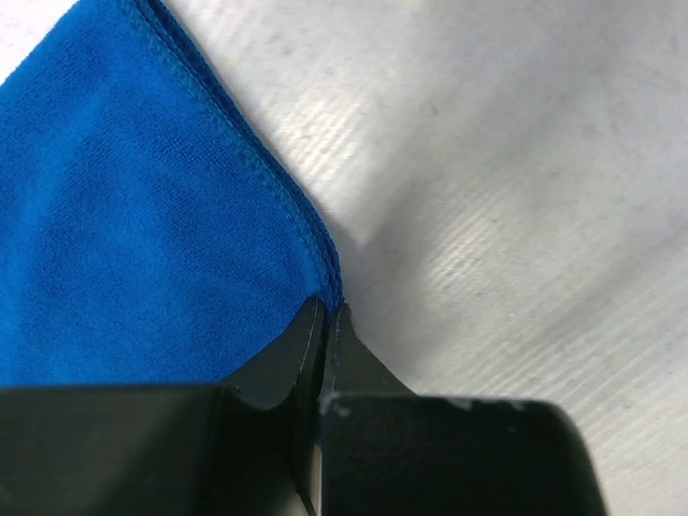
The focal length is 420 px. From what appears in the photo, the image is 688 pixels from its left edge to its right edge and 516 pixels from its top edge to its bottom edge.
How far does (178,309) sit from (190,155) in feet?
0.191

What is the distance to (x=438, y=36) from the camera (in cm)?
13.1

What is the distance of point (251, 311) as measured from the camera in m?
0.158

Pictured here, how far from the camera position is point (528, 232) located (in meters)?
0.147

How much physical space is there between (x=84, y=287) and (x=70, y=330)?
2.2 centimetres

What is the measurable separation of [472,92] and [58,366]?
0.636 ft

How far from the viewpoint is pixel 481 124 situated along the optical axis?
0.138 m

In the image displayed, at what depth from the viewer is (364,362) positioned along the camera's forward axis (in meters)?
0.090

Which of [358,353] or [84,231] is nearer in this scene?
[358,353]

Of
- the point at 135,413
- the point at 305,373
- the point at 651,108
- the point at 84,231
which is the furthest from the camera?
the point at 84,231

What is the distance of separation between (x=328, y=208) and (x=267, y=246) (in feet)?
0.084

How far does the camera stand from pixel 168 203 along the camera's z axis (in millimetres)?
147

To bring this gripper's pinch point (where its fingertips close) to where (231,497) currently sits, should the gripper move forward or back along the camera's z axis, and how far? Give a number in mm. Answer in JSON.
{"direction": "back", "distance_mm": 110}

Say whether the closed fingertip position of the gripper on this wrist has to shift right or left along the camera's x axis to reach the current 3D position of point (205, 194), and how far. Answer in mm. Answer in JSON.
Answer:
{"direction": "left", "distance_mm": 42}

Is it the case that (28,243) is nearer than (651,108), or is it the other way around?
(651,108)

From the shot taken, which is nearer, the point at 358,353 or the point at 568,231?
the point at 358,353

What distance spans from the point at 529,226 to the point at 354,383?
9.9cm

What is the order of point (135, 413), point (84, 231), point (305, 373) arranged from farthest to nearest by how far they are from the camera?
point (84, 231)
point (305, 373)
point (135, 413)

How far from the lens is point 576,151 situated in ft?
0.449

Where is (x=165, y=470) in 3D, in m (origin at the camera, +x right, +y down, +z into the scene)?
(-0.012, 0.015, 0.029)

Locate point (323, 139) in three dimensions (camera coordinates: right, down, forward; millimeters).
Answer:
(-6, -42, 145)

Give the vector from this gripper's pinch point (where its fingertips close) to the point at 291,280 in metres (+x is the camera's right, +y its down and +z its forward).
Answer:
(-0.013, -0.011, 0.001)

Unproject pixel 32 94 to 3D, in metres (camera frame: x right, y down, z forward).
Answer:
(-0.104, -0.057, 0.141)

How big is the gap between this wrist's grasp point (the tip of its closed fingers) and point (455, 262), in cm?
4.9

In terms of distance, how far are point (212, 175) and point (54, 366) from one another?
11.2 centimetres

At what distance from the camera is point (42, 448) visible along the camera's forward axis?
1.19 inches

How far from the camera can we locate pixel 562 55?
12.9cm
